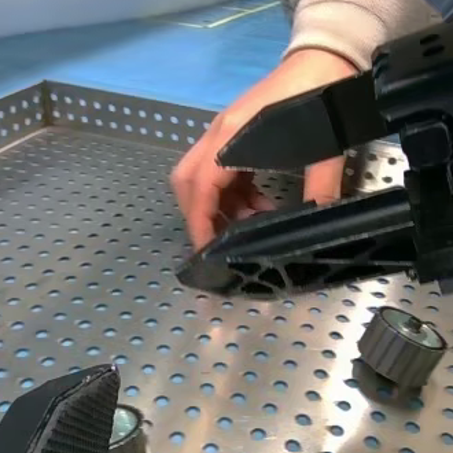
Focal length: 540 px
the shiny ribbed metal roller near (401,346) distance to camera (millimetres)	232
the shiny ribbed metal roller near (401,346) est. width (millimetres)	34
